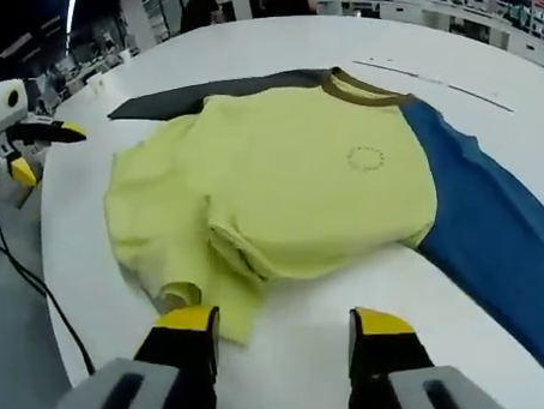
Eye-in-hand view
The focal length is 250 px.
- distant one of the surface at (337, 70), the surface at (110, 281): the surface at (337, 70)
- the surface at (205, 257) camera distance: 5.9 inches
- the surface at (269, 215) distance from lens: 6.9 inches
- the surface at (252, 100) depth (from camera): 12.1 inches
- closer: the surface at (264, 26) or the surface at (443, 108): the surface at (443, 108)
